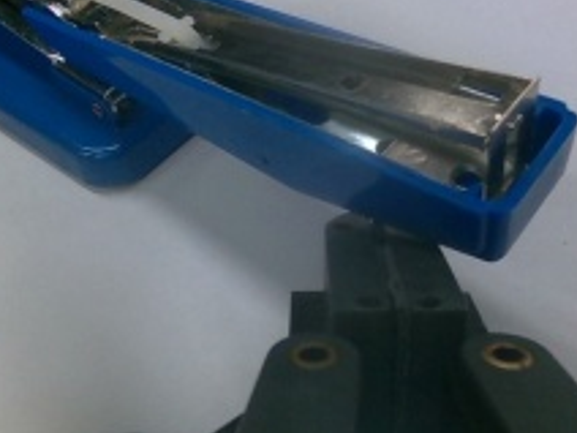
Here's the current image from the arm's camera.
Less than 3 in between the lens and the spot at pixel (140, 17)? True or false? false
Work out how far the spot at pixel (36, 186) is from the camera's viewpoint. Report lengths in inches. about 5.6 in
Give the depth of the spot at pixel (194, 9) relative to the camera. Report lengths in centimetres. about 10.5 cm
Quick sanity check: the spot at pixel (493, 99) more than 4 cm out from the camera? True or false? true
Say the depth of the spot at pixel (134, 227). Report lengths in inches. about 5.3 in
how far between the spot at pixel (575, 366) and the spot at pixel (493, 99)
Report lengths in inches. about 2.5 in
